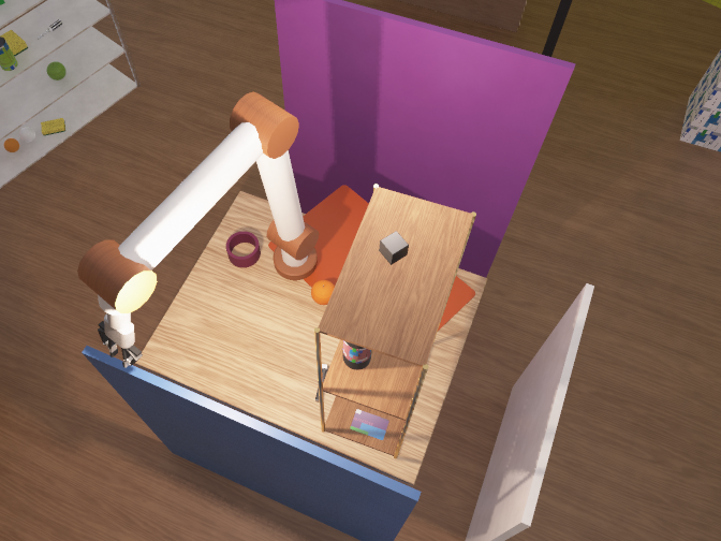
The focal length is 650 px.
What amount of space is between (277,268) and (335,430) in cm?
47.9

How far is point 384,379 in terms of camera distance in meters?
1.36

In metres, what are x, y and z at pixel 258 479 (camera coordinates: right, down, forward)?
(-0.308, 0.627, 1.931)

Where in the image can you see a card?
(369,424)

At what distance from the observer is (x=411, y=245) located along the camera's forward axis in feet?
3.84

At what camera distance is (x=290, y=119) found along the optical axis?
1.26 meters

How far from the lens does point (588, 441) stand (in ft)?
7.62

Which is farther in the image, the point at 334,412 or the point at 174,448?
the point at 174,448

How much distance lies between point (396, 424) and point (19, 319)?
1.67 meters

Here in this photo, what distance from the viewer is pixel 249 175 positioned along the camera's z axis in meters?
2.84

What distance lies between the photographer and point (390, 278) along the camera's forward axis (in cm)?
113.5

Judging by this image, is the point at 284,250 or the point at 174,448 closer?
the point at 284,250

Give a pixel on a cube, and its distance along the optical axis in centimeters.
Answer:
[394,247], 112.4 centimeters

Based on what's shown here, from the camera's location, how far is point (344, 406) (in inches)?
64.56

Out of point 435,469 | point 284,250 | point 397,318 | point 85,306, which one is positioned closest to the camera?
point 397,318

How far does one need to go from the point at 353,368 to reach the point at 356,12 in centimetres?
93.5

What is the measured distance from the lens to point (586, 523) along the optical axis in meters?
2.19

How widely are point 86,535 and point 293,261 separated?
120.3 cm

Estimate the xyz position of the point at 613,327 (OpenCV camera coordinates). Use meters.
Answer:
(0.960, 0.219, 2.540)
